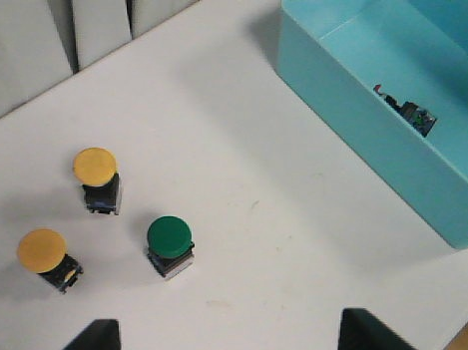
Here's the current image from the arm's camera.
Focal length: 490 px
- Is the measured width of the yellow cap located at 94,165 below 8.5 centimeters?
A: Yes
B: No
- A
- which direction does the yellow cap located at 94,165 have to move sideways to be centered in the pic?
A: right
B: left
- A
